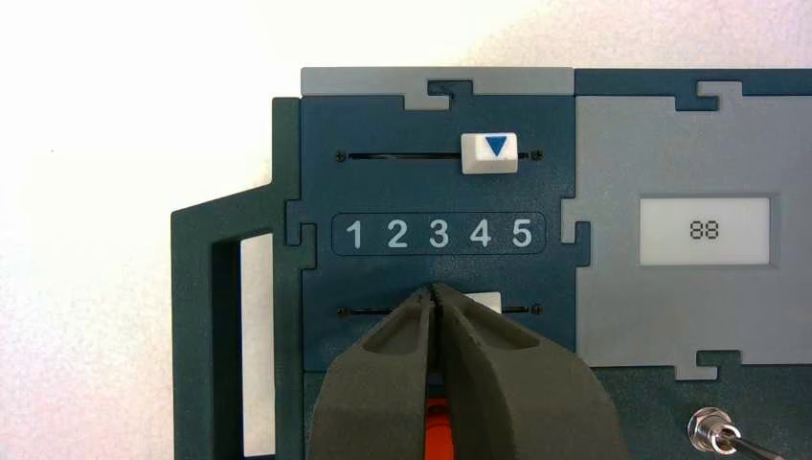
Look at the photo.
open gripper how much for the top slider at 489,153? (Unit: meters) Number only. 0.018
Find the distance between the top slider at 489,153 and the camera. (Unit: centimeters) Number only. 13.7
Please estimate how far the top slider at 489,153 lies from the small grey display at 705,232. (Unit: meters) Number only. 0.090
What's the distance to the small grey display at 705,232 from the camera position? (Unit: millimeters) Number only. 154
